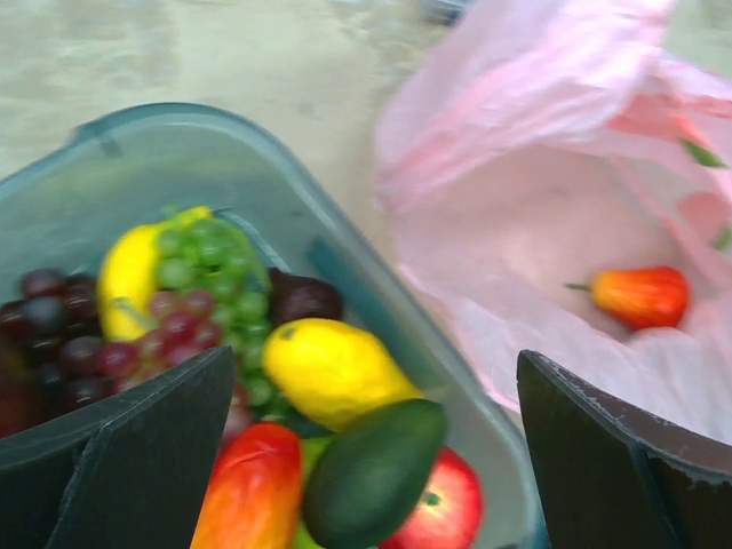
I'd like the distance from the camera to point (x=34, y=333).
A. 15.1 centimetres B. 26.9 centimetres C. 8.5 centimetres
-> B
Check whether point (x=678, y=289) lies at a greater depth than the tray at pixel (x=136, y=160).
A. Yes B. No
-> A
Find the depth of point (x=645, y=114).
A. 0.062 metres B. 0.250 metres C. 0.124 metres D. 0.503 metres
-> B
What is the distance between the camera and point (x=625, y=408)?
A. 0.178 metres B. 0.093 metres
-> B
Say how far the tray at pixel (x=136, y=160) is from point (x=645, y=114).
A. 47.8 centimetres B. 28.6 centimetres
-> B
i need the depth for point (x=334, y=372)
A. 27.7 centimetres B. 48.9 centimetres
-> A
